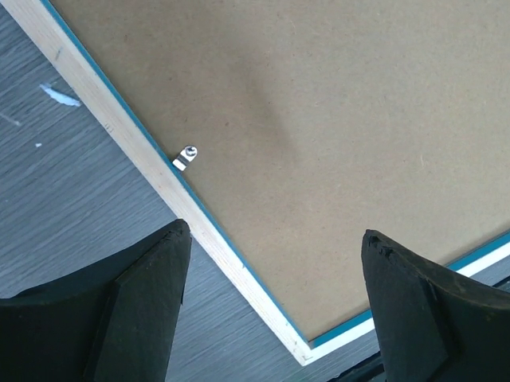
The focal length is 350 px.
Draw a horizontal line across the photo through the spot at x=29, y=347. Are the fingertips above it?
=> Yes.
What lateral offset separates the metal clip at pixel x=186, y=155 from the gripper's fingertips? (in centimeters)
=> Left: 6 cm.
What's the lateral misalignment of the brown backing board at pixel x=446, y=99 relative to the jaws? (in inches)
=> Right: 4 in.
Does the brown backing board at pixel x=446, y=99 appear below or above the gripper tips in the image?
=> Above.
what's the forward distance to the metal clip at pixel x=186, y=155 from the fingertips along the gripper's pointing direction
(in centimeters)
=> 7 cm.
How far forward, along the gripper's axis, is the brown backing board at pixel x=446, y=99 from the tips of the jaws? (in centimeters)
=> 11 cm.
